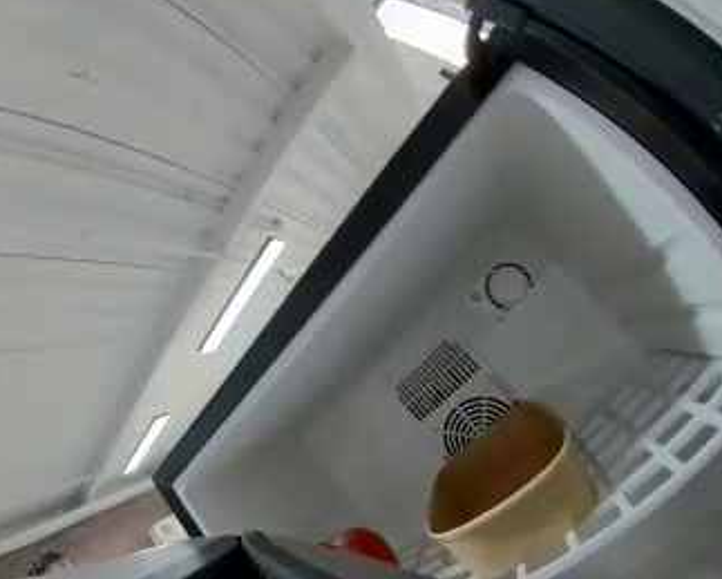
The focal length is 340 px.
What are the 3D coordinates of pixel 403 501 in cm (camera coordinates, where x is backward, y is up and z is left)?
(-34.8, -23.4, -6.2)

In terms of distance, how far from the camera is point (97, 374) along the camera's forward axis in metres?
2.083

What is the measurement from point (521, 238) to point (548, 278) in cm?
4.5

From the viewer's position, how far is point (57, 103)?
1.002 m

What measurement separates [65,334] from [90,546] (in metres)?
3.298

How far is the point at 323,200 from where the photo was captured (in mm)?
3252

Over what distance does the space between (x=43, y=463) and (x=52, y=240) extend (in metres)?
2.533

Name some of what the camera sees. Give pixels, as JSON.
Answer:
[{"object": "shelf", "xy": [665, 432]}, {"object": "container", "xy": [497, 477]}]

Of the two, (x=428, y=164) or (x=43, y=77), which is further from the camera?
(x=43, y=77)

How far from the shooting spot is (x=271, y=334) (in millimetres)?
201

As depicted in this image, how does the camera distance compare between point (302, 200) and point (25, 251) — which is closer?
point (25, 251)

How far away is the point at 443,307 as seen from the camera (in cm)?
36.4

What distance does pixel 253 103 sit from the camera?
1942 millimetres

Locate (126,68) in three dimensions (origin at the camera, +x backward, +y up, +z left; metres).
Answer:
(-1.189, 1.059, 0.929)

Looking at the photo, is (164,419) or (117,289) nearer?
(117,289)

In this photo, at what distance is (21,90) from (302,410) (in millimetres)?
1614

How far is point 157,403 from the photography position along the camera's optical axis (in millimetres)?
2804

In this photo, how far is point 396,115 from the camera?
3.055 meters
